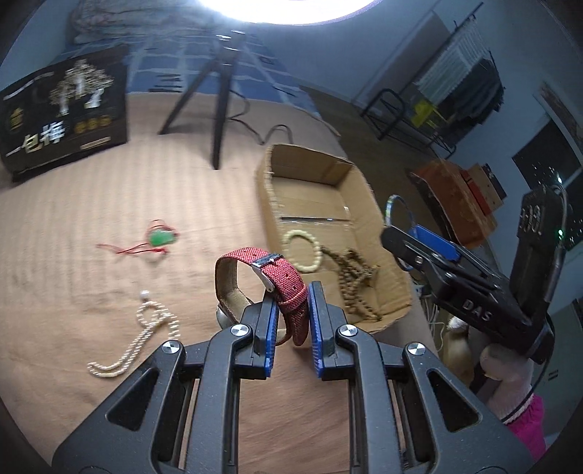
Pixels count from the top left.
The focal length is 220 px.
What distance separates the surface at column 414, row 59 from the camera?
A. 76.1 cm B. 40.4 cm C. 143.4 cm D. 270.1 cm
Answer: C. 143.4 cm
The surface at column 404, row 161 vs the surface at column 312, row 248: how much deeper into the scene is the first?
A. 72.9 cm B. 134.2 cm
Answer: B. 134.2 cm
If I'm looking through this camera, how far away is the surface at column 344, row 223?
A. 19.3 cm B. 37.0 cm C. 10.0 cm
Answer: B. 37.0 cm
Distance of the surface at column 198, row 131 from the lens?
A. 33.9 cm B. 68.7 cm
Answer: A. 33.9 cm
Looking from the camera, how much further away is the surface at column 333, row 112 than the surface at column 298, row 109?
A. 96.8 cm B. 50.3 cm
Answer: A. 96.8 cm
